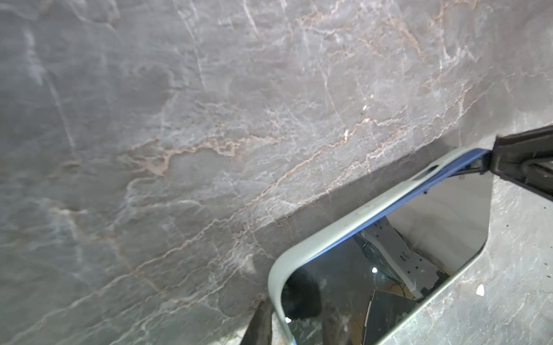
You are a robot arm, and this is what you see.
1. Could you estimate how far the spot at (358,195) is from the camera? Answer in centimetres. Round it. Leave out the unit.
11
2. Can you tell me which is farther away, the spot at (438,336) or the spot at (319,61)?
spot at (438,336)
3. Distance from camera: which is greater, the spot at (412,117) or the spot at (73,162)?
spot at (412,117)
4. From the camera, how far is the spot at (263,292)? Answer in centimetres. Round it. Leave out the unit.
10
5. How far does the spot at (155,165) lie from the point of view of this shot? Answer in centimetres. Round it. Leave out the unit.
8
